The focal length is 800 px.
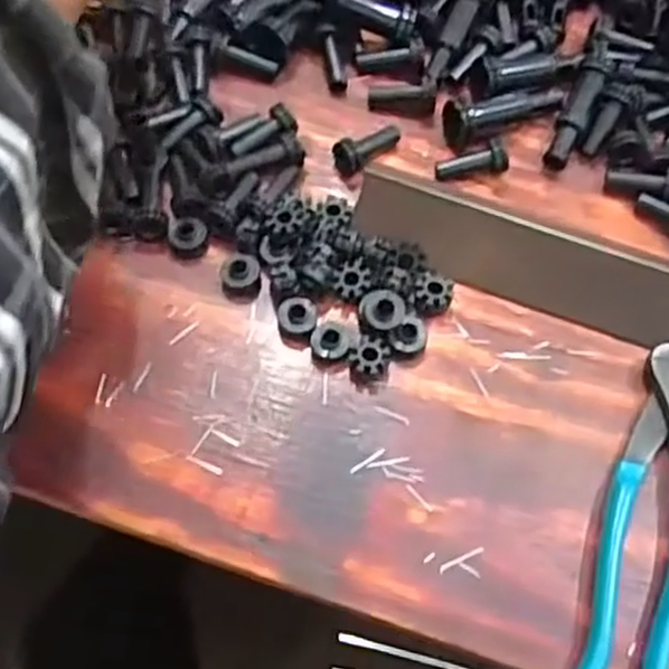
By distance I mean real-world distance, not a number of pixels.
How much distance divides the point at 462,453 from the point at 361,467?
0.047m

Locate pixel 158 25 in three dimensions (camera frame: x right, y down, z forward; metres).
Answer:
(-0.099, -0.171, 0.465)

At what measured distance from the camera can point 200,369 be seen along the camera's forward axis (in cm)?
38.2

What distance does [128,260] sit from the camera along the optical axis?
0.407 m

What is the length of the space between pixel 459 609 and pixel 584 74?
0.299 m

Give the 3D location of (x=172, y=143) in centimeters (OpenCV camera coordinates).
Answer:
(-8.5, -9.9, 43.3)

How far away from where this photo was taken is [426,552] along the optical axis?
1.118 ft

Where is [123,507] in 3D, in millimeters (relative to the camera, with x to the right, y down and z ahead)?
(-94, 78, 351)

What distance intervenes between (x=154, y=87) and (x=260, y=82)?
58 mm

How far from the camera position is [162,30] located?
1.529 feet

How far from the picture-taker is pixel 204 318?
0.394 m

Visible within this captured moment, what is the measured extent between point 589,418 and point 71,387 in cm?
24.3

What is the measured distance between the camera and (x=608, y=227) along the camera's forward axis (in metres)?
0.420

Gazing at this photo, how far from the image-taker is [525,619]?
0.329 meters

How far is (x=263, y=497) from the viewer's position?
353 millimetres

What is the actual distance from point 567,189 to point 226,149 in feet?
0.603

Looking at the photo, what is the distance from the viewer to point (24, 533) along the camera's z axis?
3.631ft
